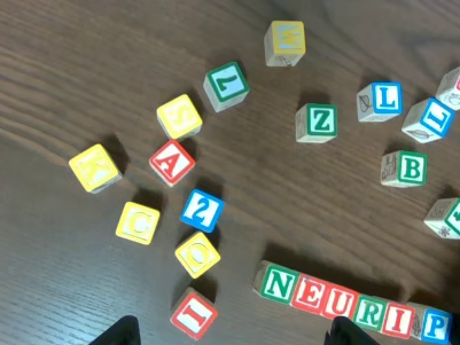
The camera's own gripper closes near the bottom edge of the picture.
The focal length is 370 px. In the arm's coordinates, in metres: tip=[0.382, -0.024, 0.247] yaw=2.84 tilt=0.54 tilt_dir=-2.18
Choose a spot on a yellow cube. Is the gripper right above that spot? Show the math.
Yellow cube: at (196, 253)
Spot straight below the gripper: (180, 261)
Error right in the picture ≈ 0.014 m
Error up in the picture ≈ 0.006 m
Picture right, in the arm's axes = (cos(yaw), sin(yaw)) = (cos(2.84), sin(2.84)) = (-0.955, 0.297)
Picture up, in the arm's axes = (-sin(yaw), cos(yaw)) = (-0.297, -0.955)
Move = error right * picture right + error up * picture up = 0.014 * (-0.955, 0.297) + 0.006 * (-0.297, -0.955) = (-0.015, -0.002) m
New position = tip + move = (0.382, -0.024) + (-0.015, -0.002) = (0.367, -0.026) m
Length of the move = sqrt((-0.015)^2 + (-0.002)^2) = 0.015 m
Lined up (within 0.02 m)? 0.015 < 0.02, so yes
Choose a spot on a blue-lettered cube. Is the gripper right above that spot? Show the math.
Blue-lettered cube: at (380, 101)
Spot straight below the gripper: (180, 261)
Error right in the picture ≈ 0.184 m
Error up in the picture ≈ 0.150 m
Picture right, in the arm's axes = (cos(yaw), sin(yaw)) = (cos(2.84), sin(2.84)) = (-0.955, 0.297)
Picture up, in the arm's axes = (-sin(yaw), cos(yaw)) = (-0.297, -0.955)
Move = error right * picture right + error up * picture up = 0.184 * (-0.955, 0.297) + 0.150 * (-0.297, -0.955) = (-0.220, -0.089) m
New position = tip + move = (0.382, -0.024) + (-0.220, -0.089) = (0.162, -0.113) m
Length of the move = sqrt((-0.220)^2 + (-0.089)^2) = 0.237 m
Lined up (within 0.02 m)? 0.237 >= 0.02, so no
